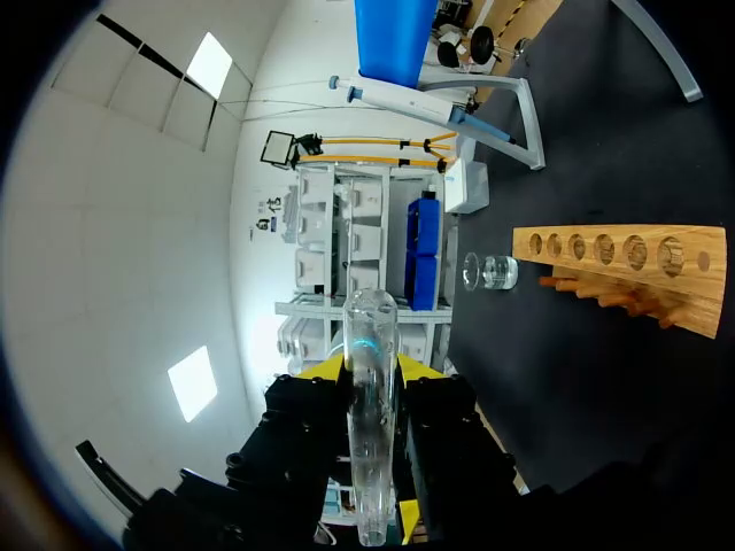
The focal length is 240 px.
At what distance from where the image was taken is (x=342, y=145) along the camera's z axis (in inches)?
86.03

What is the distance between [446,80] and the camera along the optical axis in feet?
0.83

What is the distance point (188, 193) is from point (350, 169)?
59.51 inches

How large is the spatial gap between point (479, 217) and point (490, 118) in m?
0.23

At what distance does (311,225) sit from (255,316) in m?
1.37

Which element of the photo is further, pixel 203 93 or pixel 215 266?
pixel 215 266

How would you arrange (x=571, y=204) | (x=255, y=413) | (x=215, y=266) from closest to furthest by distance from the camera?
(x=571, y=204) < (x=215, y=266) < (x=255, y=413)

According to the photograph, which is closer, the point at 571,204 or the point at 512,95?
the point at 571,204

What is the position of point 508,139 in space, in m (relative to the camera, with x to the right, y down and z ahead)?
(0.164, -0.155, 0.229)

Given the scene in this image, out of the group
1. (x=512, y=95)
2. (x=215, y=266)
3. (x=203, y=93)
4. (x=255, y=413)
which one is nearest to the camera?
(x=512, y=95)

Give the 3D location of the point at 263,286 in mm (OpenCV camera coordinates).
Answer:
(-1168, 201, 2420)

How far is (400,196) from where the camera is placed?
2.28 metres

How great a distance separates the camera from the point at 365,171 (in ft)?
6.83

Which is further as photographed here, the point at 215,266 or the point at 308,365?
the point at 215,266

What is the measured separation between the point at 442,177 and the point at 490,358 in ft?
5.29

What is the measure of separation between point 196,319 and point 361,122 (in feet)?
8.38

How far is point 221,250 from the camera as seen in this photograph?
2.23 metres

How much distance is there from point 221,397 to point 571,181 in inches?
123.29

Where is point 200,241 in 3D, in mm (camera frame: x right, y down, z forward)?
(-1630, -247, 1873)

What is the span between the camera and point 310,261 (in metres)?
1.82

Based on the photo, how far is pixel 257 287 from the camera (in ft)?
7.95

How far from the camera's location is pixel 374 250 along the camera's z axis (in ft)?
5.78

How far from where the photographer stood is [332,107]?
7.106 feet
